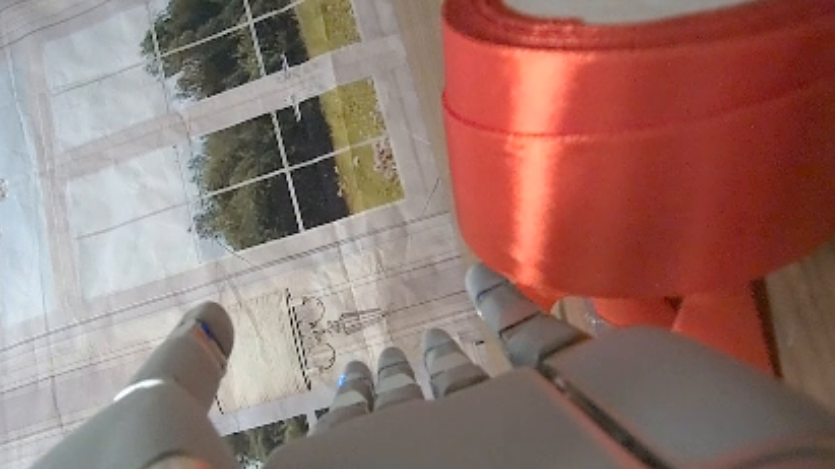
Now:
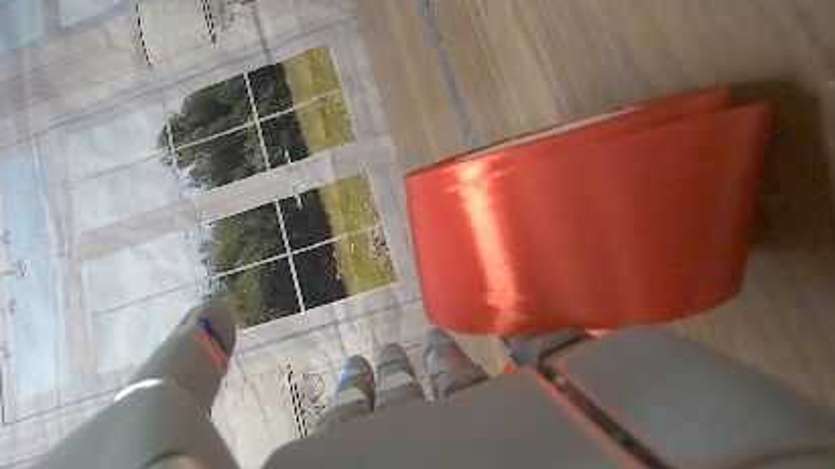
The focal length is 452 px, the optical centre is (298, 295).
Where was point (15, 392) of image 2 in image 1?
[2, 320]
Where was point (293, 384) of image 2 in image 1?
[291, 308]
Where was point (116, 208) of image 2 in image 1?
[99, 122]
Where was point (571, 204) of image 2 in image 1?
moved
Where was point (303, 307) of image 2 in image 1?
[302, 227]
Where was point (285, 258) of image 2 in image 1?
[282, 175]
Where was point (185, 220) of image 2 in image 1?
[174, 134]
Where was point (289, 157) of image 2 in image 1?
[286, 62]
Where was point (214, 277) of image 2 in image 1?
[206, 195]
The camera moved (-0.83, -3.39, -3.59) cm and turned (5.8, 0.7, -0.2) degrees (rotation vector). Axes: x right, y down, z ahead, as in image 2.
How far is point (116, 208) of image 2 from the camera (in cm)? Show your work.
Match in image 1: (99, 122)
Lens distortion: small, but non-square pixels can throw off triangulation
Estimated depth ≈ 64.7 cm
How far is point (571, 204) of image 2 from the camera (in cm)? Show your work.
Match in image 1: it moved, so can't triangulate
Estimated depth ≈ 10.0 cm
